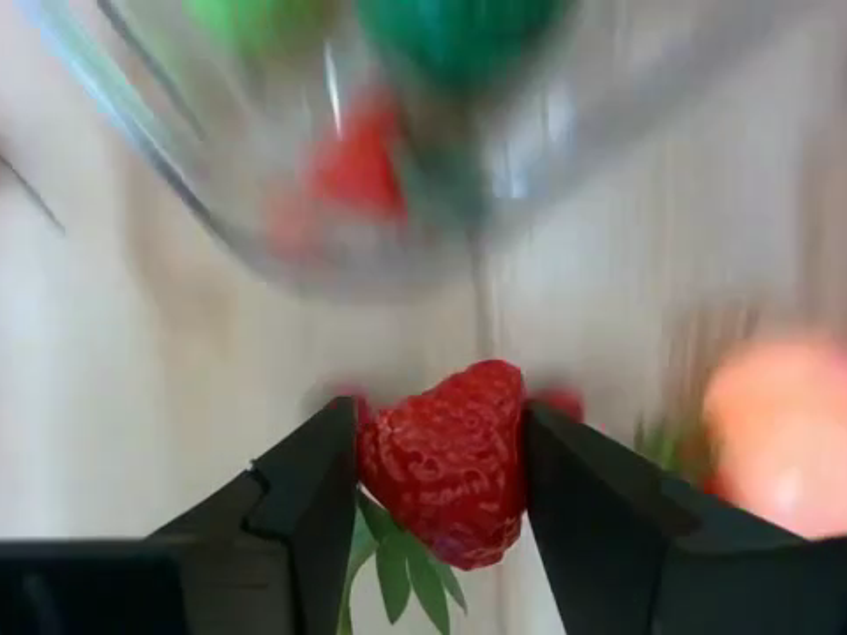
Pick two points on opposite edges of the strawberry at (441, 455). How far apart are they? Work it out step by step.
Physical size ≈ 2.9 cm
Endpoints: (441, 383), (441, 558)
Apparent size = 558 − 383 = 175 px
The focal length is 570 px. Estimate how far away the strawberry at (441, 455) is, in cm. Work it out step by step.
Distance from the camera = focal length × physical size ÷ apparent size = 570 × 2.9 ÷ 175 = 9.4 cm
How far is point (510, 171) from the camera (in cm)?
18.4
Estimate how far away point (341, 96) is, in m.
0.188
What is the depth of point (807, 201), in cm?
17.6
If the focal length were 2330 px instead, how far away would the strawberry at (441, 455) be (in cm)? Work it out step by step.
Distance from the camera = focal length × physical size ÷ apparent size = 2330 × 2.9 ÷ 175 = 38.6 cm
